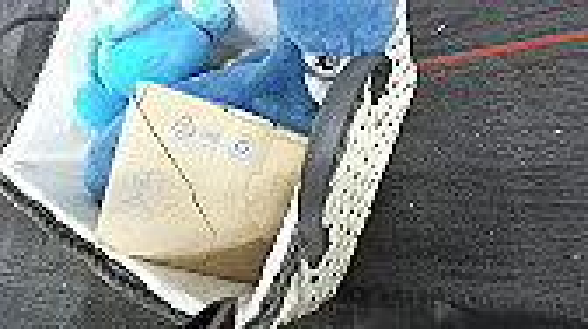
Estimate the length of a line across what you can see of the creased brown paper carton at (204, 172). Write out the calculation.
Physical size ≈ 12.9 cm
Edge pixels: (179, 262), (223, 107)
Apparent size = √((223 − 179)² + (262 − 107)²) = 161 px
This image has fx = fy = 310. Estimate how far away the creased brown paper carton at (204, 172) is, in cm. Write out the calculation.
Depth = focal length × physical size ÷ apparent size = 310 × 12.9 ÷ 161 = 24.8 cm
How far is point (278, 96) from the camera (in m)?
0.285
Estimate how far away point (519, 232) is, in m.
0.278
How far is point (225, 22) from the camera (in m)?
0.340
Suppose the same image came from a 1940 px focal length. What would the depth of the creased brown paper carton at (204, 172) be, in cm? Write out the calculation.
Depth = focal length × physical size ÷ apparent size = 1940 × 12.9 ÷ 161 = 155.4 cm
